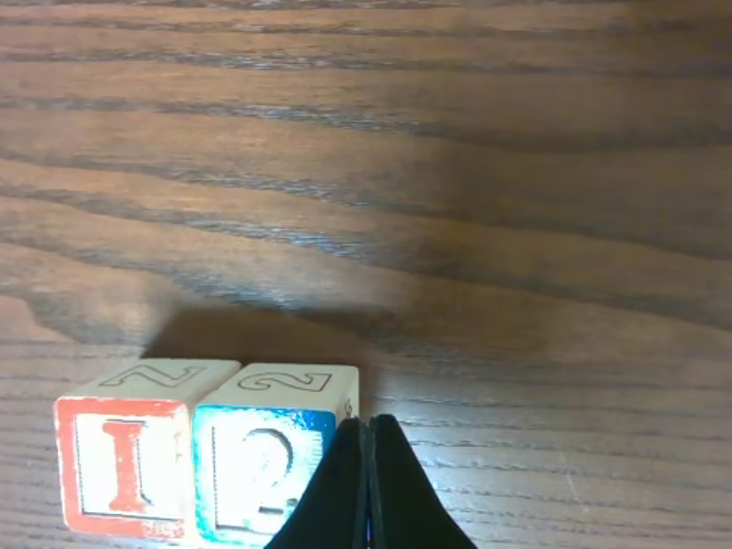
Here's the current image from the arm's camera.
> Please report the distance between the lens and the point at (192, 171).
About 4.9 inches.
> Determine whether the point at (217, 516) is positioned farther from the camera than the point at (38, 258).
Nope.
> What distance separates the point at (542, 40) from the camera?
About 4.3 inches.
> What's the distance from my viewpoint to the point at (549, 41)?
About 4.3 inches.
> Can you tell how far the point at (182, 255) is from the camera?
About 5.0 inches.
> Depth reading at the point at (529, 206)?
About 4.5 inches.
